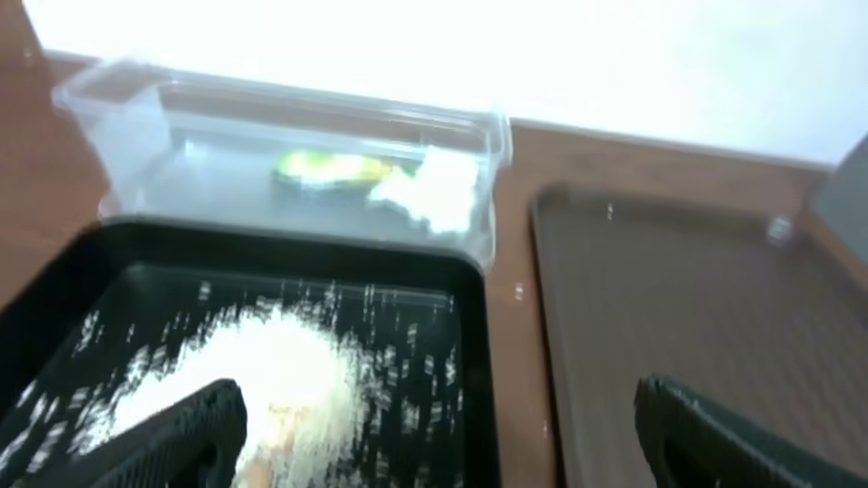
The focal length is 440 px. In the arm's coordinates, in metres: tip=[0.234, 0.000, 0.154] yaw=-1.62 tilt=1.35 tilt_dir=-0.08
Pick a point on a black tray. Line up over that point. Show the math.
Black tray: at (130, 270)
Spot straight below the gripper: below the image
Gap right in the image ≈ -0.201 m
Gap up in the image ≈ 0.181 m
Image right, in the arm's axes = (cos(yaw), sin(yaw)) = (cos(-1.62), sin(-1.62)) = (-0.049, -0.999)
Image up, in the arm's axes = (-sin(yaw), cos(yaw)) = (0.999, -0.049)
Move = gap right × image right + gap up × image up = -0.201 × (-0.049, -0.999) + 0.181 × (0.999, -0.049) = (0.191, 0.192) m
Goal = tip + move = (0.234, 0.000) + (0.191, 0.192) = (0.425, 0.192) m
Length of the move = √(0.191² + 0.192²) = 0.271 m
Lined up before the move (within 0.02 m)? 0.271 ≥ 0.02, so no
